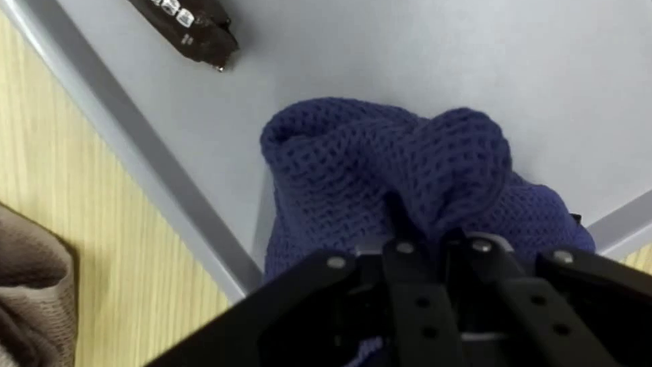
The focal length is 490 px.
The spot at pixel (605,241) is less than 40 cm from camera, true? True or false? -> True
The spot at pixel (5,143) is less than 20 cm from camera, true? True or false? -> False
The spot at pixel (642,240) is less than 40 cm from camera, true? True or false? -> True
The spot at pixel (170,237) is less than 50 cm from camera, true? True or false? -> True
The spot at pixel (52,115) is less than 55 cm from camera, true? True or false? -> True
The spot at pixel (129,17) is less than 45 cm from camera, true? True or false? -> True
